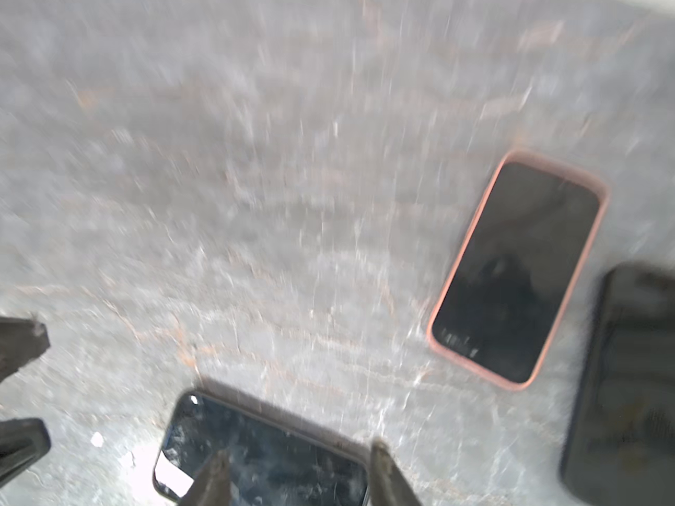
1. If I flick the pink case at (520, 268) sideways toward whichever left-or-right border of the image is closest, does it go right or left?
right
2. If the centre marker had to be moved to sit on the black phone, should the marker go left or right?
right
